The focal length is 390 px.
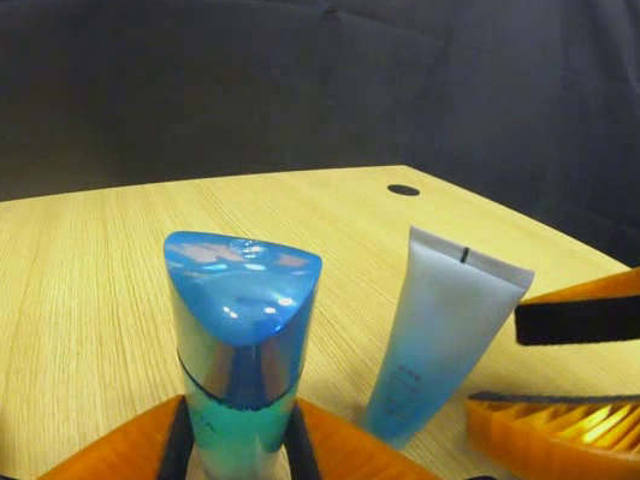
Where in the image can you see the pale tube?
(439, 338)

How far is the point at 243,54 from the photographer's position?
18.86 inches

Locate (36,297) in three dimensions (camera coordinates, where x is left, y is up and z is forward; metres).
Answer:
(0.241, -0.059, 0.263)

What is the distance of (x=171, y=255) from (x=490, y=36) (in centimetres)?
85.8

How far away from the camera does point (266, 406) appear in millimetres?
96

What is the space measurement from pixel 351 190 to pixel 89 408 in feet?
1.644

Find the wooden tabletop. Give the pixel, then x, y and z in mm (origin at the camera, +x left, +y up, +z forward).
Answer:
(51, 278), at (245, -42, 290)

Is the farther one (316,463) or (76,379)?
(76,379)

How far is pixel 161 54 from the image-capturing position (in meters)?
0.415

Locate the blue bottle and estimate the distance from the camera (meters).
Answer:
[240, 344], 0.080 meters

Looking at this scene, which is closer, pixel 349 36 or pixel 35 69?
pixel 35 69

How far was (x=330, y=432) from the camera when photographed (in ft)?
0.377

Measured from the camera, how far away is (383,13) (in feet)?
1.827

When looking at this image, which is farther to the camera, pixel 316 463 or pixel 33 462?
pixel 33 462

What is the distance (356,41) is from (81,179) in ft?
1.648

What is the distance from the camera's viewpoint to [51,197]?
0.443m

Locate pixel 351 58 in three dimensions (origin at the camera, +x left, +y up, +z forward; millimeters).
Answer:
(-67, 341, 579)

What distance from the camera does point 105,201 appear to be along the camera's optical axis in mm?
455

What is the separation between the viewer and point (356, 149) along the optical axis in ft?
2.319

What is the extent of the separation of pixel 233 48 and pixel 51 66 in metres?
0.250
